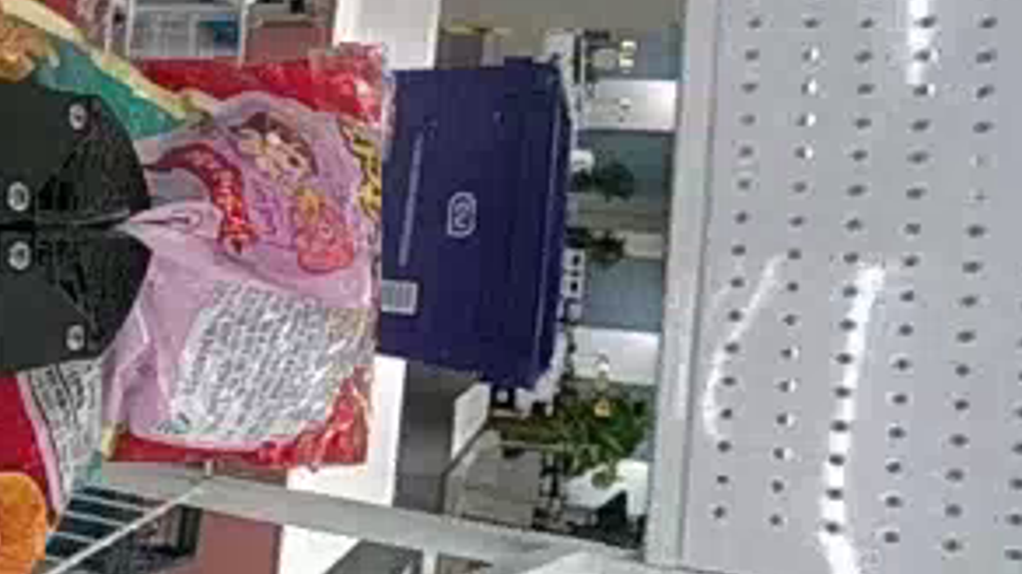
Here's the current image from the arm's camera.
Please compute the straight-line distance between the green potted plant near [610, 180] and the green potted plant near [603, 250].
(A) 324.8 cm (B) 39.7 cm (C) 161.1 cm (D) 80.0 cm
D
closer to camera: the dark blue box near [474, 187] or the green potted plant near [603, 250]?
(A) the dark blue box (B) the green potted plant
A
